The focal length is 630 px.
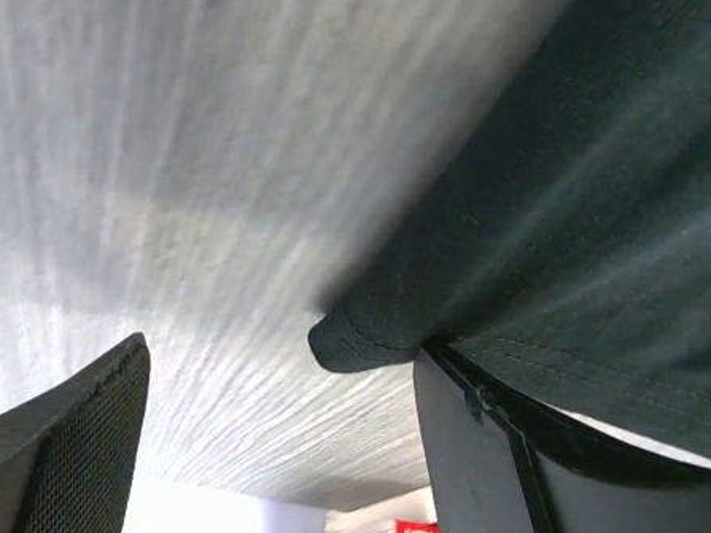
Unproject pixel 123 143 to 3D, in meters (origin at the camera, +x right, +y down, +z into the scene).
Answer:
(-0.037, -0.020, 0.098)

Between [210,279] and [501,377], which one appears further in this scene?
[501,377]

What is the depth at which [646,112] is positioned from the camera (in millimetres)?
84

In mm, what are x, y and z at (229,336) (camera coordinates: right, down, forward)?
(-33, 18, 160)

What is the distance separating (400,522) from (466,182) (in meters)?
0.214

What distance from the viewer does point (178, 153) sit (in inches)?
3.90

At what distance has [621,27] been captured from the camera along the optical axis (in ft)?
0.242

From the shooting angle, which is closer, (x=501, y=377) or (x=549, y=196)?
(x=549, y=196)

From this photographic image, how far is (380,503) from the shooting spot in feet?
1.075

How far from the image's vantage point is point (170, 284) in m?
0.138

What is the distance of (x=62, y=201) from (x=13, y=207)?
0.45 inches

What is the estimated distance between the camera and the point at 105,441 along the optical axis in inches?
4.17

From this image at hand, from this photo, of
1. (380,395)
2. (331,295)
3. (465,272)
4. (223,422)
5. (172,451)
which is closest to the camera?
(465,272)

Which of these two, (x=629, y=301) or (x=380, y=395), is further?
(x=380, y=395)

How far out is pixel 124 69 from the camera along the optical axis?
84 millimetres

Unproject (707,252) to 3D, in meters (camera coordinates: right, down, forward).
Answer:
(0.060, -0.002, 0.112)

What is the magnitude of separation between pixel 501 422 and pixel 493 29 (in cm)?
5.4

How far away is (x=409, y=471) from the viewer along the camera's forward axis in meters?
0.270

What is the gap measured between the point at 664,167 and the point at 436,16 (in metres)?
0.042

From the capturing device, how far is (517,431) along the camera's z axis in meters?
0.088

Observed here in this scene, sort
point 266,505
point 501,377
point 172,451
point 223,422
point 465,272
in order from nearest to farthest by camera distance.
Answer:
point 465,272, point 501,377, point 223,422, point 172,451, point 266,505

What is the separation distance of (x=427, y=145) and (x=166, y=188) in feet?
0.150

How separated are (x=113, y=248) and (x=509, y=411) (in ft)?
0.273
